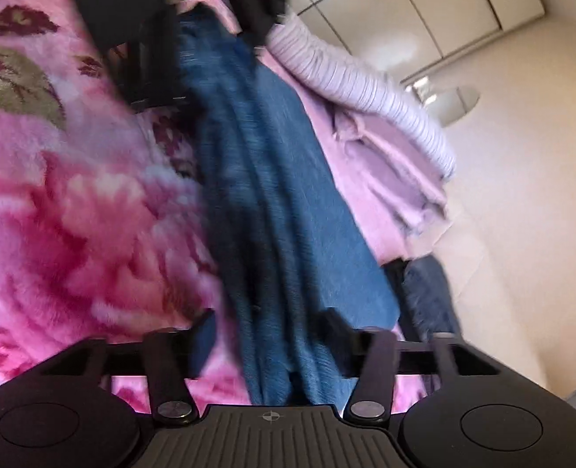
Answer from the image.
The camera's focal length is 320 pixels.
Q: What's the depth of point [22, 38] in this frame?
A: 121 mm.
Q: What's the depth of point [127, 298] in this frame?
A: 145 mm.
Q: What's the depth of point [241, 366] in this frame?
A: 191 mm.
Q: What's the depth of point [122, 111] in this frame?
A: 183 mm.
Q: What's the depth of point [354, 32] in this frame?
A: 1756 mm.
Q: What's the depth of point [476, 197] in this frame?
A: 1159 mm.
